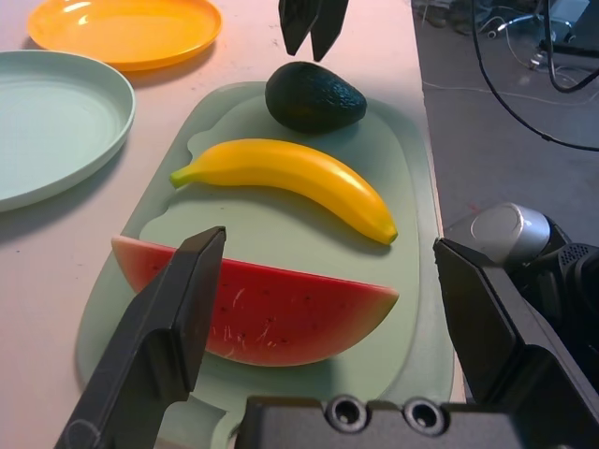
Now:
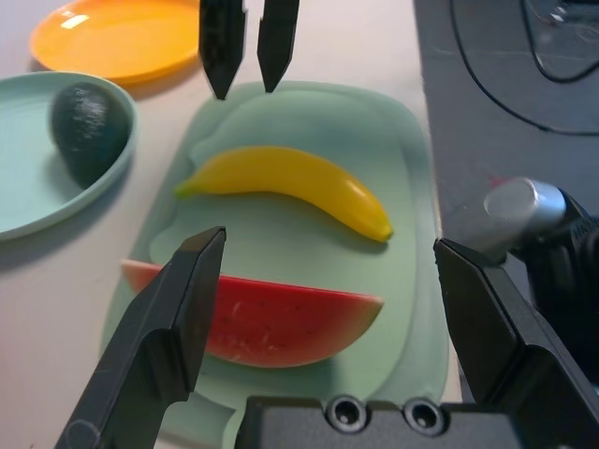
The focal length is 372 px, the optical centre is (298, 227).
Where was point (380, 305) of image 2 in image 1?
[395, 298]
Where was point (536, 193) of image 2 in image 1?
[522, 219]
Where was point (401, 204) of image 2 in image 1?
[404, 209]
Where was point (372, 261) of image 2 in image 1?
[374, 263]
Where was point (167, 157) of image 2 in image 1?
[163, 146]
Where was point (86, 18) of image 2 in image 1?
[88, 4]
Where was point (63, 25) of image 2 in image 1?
[64, 9]
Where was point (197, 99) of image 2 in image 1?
[198, 93]
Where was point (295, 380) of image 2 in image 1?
[291, 381]
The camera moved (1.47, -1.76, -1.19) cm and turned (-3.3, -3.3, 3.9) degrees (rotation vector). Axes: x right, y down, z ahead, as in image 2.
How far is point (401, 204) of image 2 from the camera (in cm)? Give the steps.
Match in image 1: (404, 209)
Lens distortion: small
Corrected for the turn = (404, 209) rotated by (3.3, 3.3, -3.9) degrees = (426, 179)
Disparity in x = 426 - 401 = 25 px
Pixels from centre = 426 - 298 = 128 px
Depth = (focal length * move right - pixels from centre * move ahead) / disparity = (372 * 1.47 - 128 * (-1.19)) / 25 = (546.84 - (-152.32)) / 25 = 699.16 / 25 = 28.0 cm
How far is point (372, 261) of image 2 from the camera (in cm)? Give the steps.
Match in image 1: (374, 263)
Lens distortion: small
Corrected for the turn = (374, 263) rotated by (3.3, 3.3, -3.9) degrees = (398, 236)
Disparity in x = 398 - 372 = 26 px
Pixels from centre = 398 - 298 = 100 px
Depth = (focal length * move right - pixels from centre * move ahead) / disparity = (372 * 1.47 - 100 * (-1.19)) / 26 = (546.84 - (-119)) / 26 = 665.84 / 26 = 25.6 cm
